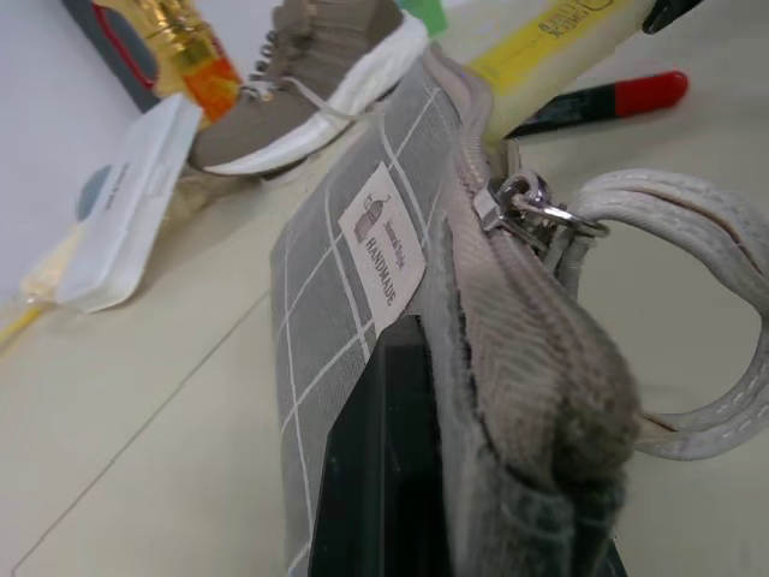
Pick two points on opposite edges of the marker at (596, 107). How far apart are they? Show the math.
Actual size ≈ 1.8 cm
Edges: (592, 88), (600, 121)
Apparent size = √((600 - 592)² + (121 - 88)²) = 34 px
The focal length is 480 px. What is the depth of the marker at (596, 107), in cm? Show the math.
Distance = focal length × actual size / apparent size = 480 × 1.8 / 34 = 25.4 cm
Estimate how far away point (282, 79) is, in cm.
40.5
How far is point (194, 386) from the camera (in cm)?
23.2
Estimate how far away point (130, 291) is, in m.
0.341
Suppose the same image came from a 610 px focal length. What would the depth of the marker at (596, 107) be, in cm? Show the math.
Distance = focal length × actual size / apparent size = 610 × 1.8 / 34 = 32.3 cm
